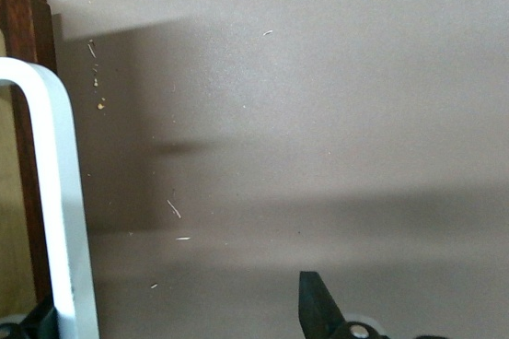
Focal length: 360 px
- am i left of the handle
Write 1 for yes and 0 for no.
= 0
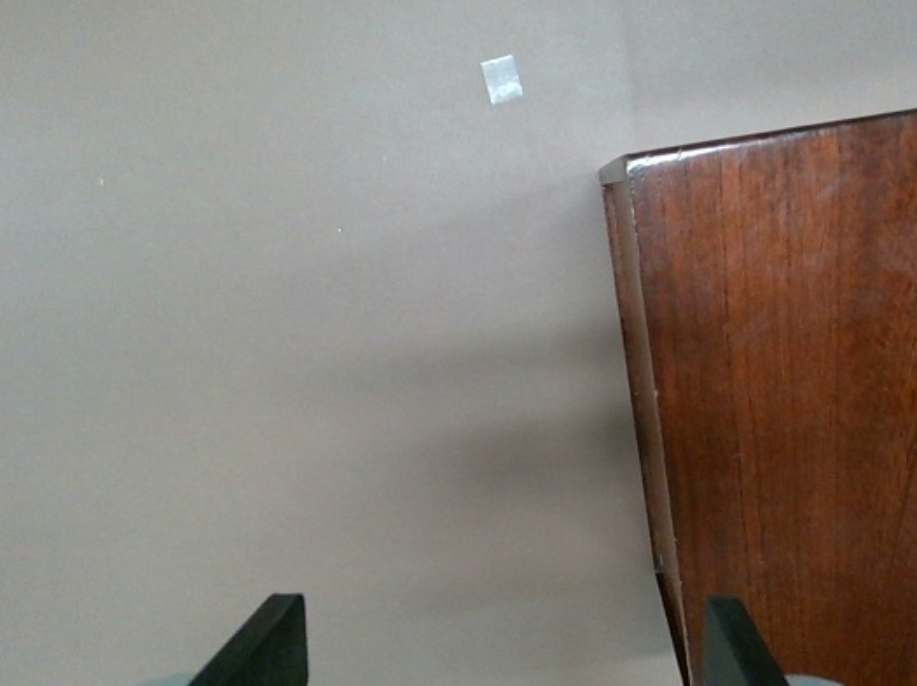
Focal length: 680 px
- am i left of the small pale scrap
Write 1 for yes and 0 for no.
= 0
